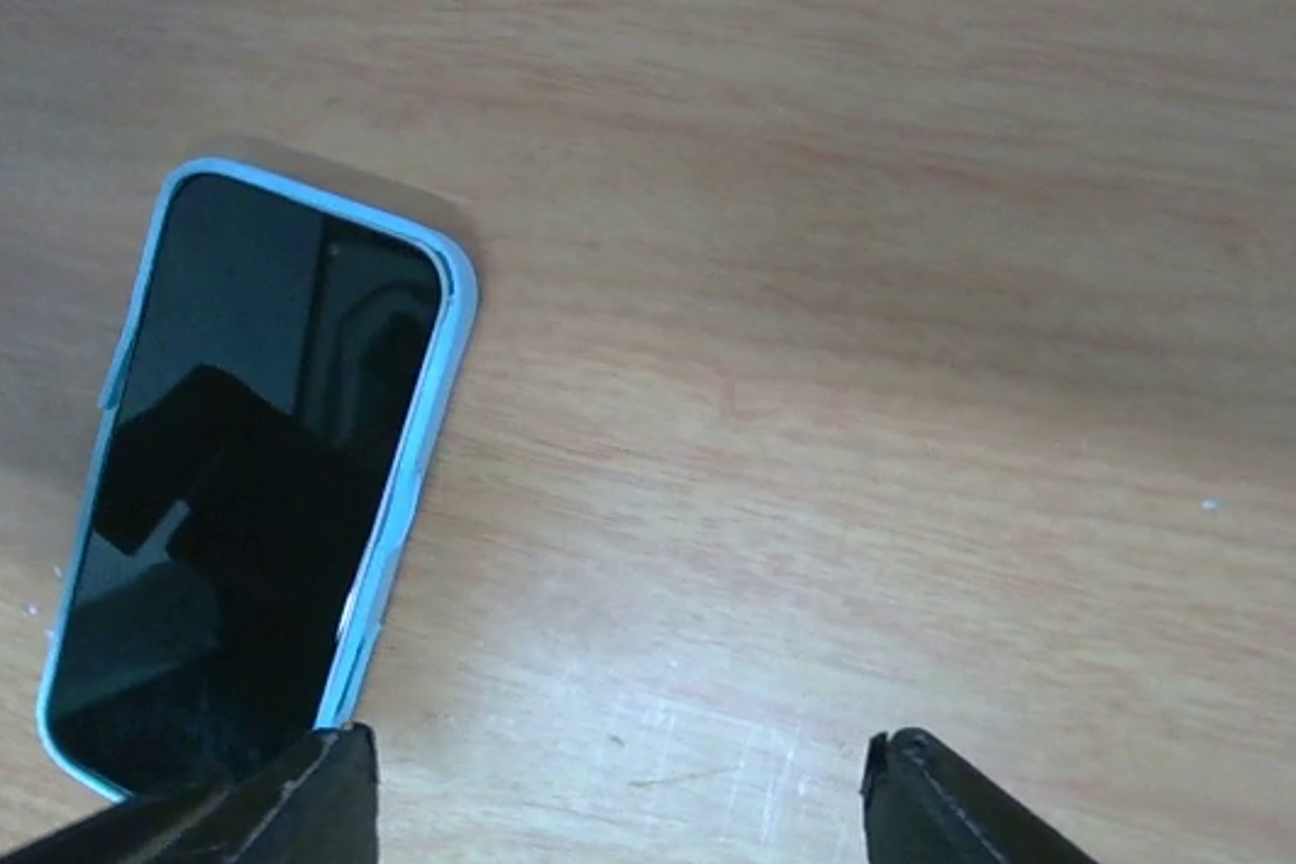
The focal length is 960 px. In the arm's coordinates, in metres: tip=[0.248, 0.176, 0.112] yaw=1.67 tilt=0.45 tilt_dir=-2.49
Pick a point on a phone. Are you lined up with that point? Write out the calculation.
Phone: pixel (296, 325)
Spot straight below the gripper: (747, 570)
Offset right in the picture: about -0.096 m
Offset up in the picture: about 0.050 m
Picture right, in the arm's axes = (cos(yaw), sin(yaw)) = (cos(1.67), sin(1.67)) = (-0.099, 0.995)
Picture up, in the arm's axes = (-sin(yaw), cos(yaw)) = (-0.995, -0.099)
Move = offset right * picture right + offset up * picture up = -0.096 * (-0.099, 0.995) + 0.050 * (-0.995, -0.099) = (-0.040, -0.100) m
Goal = tip + move = (0.248, 0.176) + (-0.040, -0.100) = (0.208, 0.076) m
Length of the move = sqrt((-0.040)^2 + (-0.100)^2) = 0.108 m
Lined up (within 0.02 m)? 0.108 >= 0.02, so no
